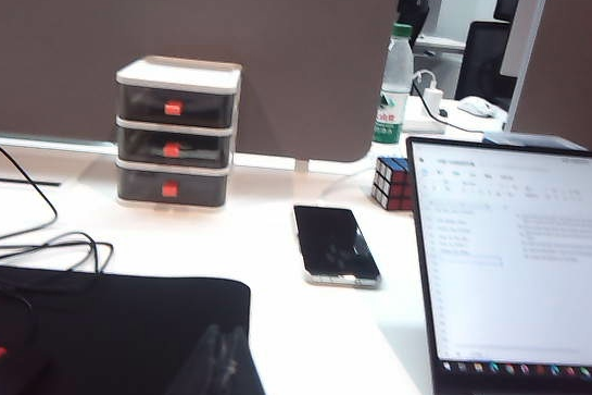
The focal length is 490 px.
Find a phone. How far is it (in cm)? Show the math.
Location: (336, 244)
Endpoints: (299, 247), (368, 247)
Apparent size = 368 − 299 = 69 px
Actual size ≈ 7.4 cm
Distance from the camera = focal length × actual size / apparent size = 490 × 7.4 / 69 = 52.6 cm
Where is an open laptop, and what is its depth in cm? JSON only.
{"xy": [517, 278], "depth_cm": 34.1}
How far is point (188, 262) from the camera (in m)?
0.473
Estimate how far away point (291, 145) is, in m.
0.730
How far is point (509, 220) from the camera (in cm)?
35.9
